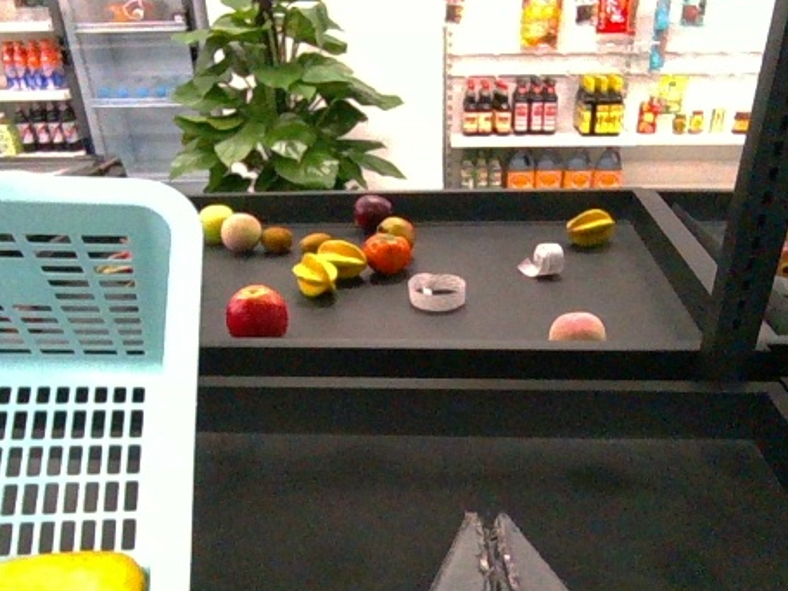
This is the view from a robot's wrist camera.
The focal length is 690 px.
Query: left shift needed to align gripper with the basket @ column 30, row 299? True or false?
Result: True.
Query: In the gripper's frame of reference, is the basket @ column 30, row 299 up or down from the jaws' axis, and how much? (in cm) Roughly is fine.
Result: Shift 11 cm down.
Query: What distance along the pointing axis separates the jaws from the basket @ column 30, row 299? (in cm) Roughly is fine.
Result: 33 cm ahead.
